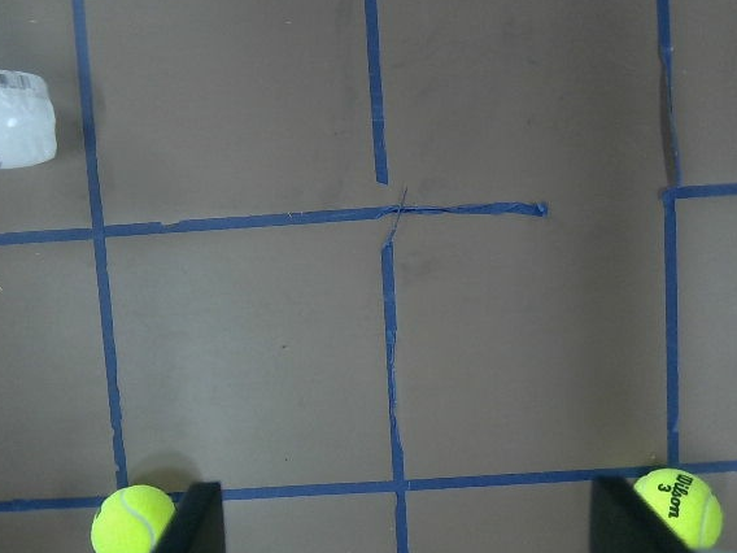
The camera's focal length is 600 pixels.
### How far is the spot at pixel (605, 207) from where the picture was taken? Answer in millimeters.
Estimated at 504 millimeters.

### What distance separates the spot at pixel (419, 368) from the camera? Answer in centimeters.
Maybe 51.6 centimeters.

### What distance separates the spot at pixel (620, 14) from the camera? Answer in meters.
About 0.490 meters from the camera.

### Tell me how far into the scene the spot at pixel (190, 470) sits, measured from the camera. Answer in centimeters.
52.4 centimeters.

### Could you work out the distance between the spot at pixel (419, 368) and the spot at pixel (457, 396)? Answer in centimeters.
Close to 4.1 centimeters.

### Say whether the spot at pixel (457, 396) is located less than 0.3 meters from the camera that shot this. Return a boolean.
false

